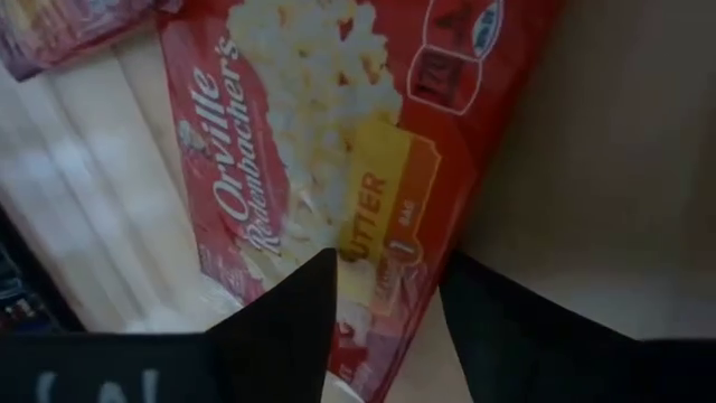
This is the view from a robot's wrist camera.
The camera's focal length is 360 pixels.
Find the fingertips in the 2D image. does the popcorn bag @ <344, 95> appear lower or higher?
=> higher
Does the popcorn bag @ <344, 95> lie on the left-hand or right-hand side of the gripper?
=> left
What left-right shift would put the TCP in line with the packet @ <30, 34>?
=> left by 5.9 inches
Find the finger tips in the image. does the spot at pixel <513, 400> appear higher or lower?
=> lower
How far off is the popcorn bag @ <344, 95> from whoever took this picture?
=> 3.3 inches
